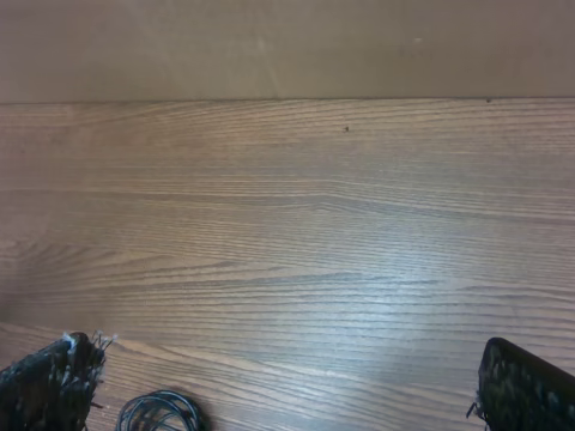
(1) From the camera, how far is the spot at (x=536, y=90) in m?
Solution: 0.497
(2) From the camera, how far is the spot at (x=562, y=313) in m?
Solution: 0.425
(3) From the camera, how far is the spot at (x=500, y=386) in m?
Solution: 0.085
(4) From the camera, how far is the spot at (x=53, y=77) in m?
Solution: 0.631
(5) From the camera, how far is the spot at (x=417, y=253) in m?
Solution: 0.480
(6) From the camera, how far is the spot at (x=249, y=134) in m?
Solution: 0.589
